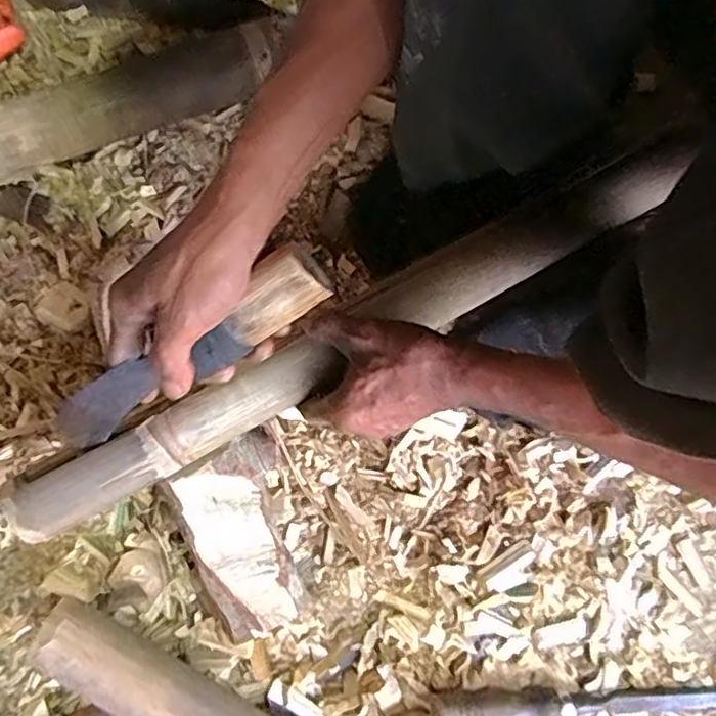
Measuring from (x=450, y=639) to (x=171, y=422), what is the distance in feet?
0.94

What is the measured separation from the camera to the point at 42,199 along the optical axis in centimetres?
56.7

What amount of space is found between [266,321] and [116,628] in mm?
282

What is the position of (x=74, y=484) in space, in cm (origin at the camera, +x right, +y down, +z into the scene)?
(-20.5, 9.0, 44.8)

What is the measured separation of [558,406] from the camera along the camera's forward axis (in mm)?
394

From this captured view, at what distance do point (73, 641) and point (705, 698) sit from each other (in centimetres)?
49.3

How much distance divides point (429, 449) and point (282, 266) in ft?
0.84

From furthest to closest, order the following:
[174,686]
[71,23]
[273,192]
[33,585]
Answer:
1. [71,23]
2. [33,585]
3. [174,686]
4. [273,192]

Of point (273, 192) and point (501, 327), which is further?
point (501, 327)

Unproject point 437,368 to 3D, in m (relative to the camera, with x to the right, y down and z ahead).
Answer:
(0.052, 0.006, 0.427)

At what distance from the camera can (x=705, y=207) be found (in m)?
0.27

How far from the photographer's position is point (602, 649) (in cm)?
54.8

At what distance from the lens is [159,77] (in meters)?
0.53

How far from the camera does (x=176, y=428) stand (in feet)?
1.52

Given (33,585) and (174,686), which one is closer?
(174,686)

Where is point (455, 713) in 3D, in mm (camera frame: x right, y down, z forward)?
(72, 265, 501)

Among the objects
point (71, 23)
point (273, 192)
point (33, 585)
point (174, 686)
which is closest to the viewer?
point (273, 192)

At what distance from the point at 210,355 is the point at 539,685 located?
38.2 cm

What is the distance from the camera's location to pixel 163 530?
0.53 metres

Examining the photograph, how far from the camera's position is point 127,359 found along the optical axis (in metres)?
0.41

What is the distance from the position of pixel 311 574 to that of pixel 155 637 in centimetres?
13.7

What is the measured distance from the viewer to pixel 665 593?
0.55m
